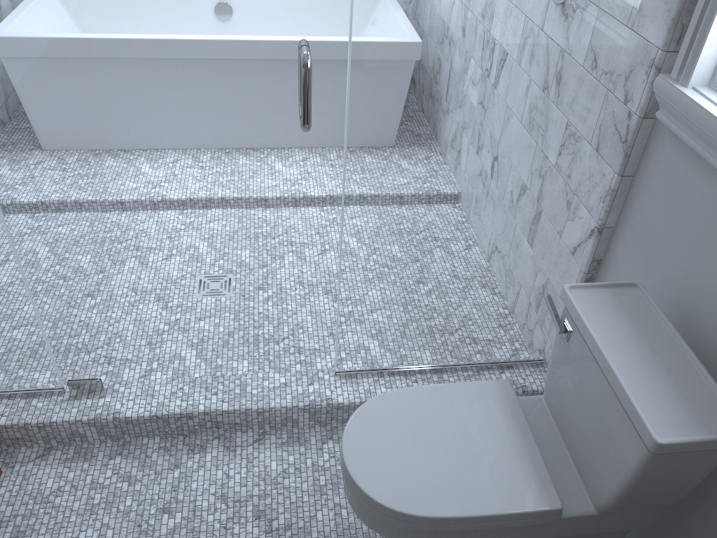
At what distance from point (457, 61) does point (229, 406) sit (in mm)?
3543

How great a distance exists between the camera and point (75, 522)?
1.68 m

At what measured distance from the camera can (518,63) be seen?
4168mm

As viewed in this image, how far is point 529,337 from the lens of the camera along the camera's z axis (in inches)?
167

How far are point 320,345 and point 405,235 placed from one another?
105 cm

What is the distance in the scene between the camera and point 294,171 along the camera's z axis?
4.20 m

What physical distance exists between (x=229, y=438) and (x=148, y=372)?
1.53m

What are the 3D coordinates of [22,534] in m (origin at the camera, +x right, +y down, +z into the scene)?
(-0.89, 0.70, 1.65)

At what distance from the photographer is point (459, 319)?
4024 millimetres

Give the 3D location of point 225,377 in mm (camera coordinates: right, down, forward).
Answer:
(-694, 566, 3250)

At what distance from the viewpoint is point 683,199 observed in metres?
1.43

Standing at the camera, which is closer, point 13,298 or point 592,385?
point 592,385

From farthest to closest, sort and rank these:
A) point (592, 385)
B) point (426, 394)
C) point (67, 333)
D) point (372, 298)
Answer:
point (372, 298) → point (67, 333) → point (426, 394) → point (592, 385)

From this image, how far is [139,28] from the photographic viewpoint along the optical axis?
4.67 meters

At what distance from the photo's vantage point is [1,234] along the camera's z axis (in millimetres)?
3736

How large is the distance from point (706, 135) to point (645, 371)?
50 centimetres

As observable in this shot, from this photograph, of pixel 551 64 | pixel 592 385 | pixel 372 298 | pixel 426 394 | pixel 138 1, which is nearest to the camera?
pixel 592 385

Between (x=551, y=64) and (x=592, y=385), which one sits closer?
(x=592, y=385)

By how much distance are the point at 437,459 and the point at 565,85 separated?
10.8 ft

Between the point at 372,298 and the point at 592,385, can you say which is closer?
the point at 592,385

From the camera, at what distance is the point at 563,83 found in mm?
3993

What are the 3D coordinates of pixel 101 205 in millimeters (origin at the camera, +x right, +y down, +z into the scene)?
(-1583, -390, 3819)

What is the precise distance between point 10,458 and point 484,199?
3295 millimetres
